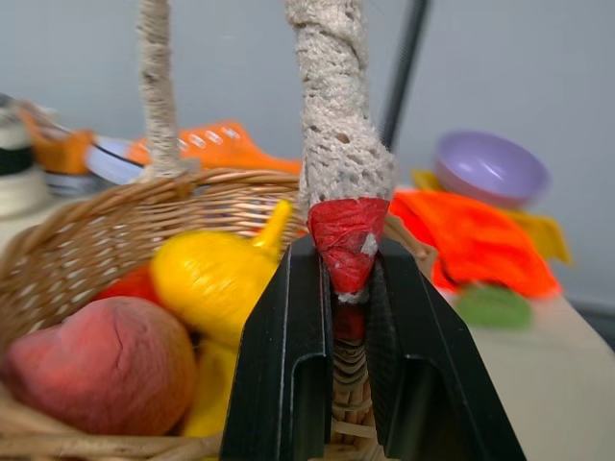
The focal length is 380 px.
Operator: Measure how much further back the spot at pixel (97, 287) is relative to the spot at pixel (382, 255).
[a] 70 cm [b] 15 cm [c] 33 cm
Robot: b
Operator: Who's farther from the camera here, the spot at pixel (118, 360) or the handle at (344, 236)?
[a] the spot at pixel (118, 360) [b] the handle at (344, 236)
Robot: a
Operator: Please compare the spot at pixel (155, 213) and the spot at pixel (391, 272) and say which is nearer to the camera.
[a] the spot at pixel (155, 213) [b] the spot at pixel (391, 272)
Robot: b
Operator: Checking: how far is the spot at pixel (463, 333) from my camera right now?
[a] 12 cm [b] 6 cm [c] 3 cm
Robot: b
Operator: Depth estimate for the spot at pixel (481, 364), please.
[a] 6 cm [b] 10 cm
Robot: a
